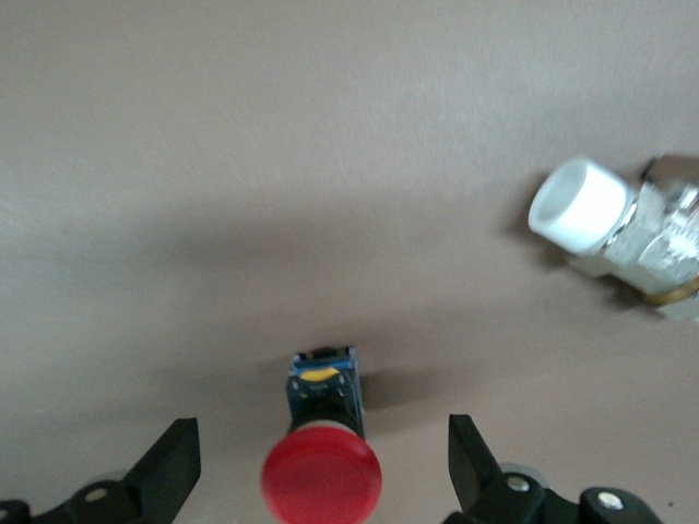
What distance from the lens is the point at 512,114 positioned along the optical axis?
7.40 inches

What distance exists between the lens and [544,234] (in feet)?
0.593

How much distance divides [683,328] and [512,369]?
88 millimetres

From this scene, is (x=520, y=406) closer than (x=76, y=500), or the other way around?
(x=76, y=500)

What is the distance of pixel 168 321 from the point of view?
202 millimetres

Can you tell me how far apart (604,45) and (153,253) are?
0.222 metres

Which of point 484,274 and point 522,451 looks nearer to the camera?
point 484,274

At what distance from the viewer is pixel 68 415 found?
210 millimetres

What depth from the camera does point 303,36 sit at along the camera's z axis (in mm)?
179

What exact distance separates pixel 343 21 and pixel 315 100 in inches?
1.37

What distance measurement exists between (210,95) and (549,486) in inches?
10.25

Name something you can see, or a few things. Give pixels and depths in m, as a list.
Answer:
- red button (320, 480): 0.132 m

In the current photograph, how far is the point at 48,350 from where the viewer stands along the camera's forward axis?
0.203m

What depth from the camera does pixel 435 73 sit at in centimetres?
18.4

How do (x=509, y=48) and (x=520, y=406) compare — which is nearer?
(x=509, y=48)

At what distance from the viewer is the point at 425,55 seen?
182 millimetres

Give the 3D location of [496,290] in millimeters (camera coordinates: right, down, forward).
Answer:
(69, 12, 205)

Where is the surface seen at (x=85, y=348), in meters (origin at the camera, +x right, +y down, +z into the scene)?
(-0.129, 0.040, 0.203)
